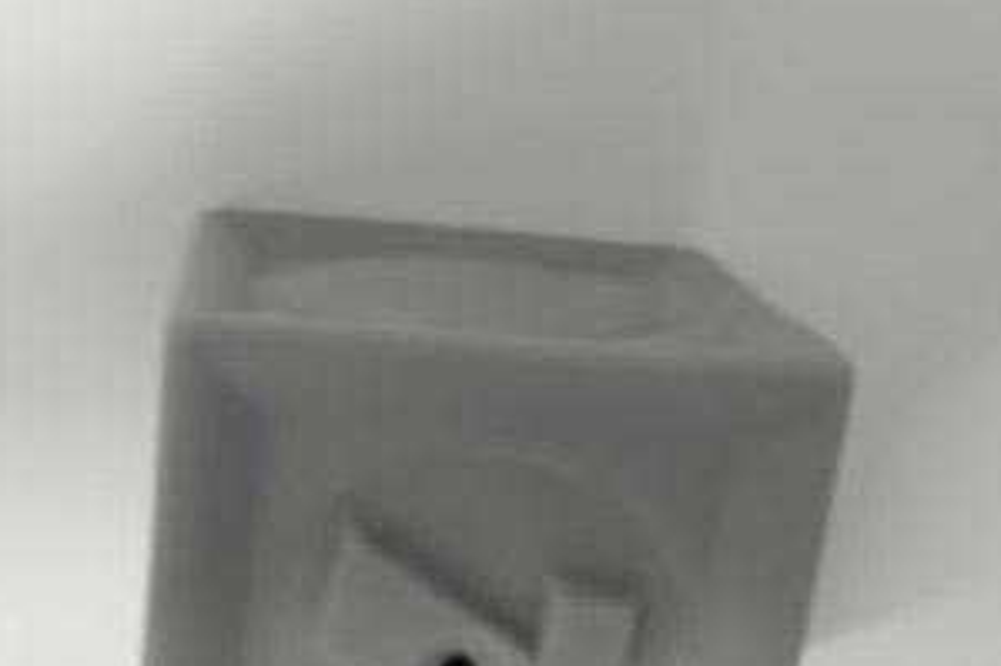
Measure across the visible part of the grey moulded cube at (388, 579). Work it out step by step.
Real span ≈ 5.2 cm
Endpoints: (157, 558), (804, 617)
Span in the image = sqrt((804 - 157)^2 + (617 - 558)^2) = 650 px
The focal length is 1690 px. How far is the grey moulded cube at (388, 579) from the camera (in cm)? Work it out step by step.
Distance from the camera = focal length * real span / span in the image = 1690 * 5.2 / 650 = 13.5 cm
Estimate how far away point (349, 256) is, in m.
0.180
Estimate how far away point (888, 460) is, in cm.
18.6
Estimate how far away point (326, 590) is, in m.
0.138
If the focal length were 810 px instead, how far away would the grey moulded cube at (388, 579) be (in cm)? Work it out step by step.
Distance from the camera = focal length * real span / span in the image = 810 * 5.2 / 650 = 6.5 cm
